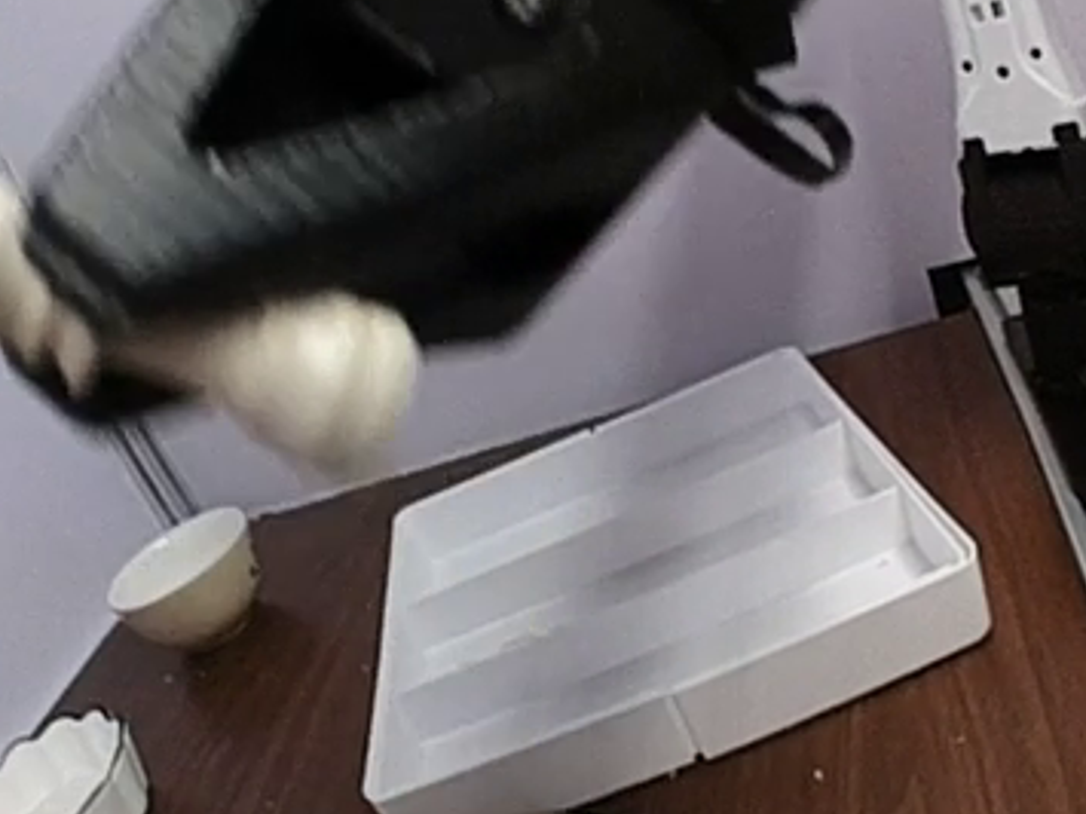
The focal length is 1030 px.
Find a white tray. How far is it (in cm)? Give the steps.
Location: (769, 561)
Edge pixels: (373, 711), (915, 483)
Apparent span = √((915 − 373)² + (711 − 483)²) = 588 px
Actual span ≈ 27.2 cm
Depth = focal length × actual span ÷ apparent span = 1030 × 27.2 ÷ 588 = 47.6 cm
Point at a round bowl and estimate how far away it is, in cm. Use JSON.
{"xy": [185, 592], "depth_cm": 63.8}
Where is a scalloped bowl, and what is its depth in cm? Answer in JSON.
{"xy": [35, 800], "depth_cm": 56.8}
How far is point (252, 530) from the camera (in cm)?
85.5
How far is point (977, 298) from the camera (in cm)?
67.8
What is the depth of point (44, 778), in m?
0.58
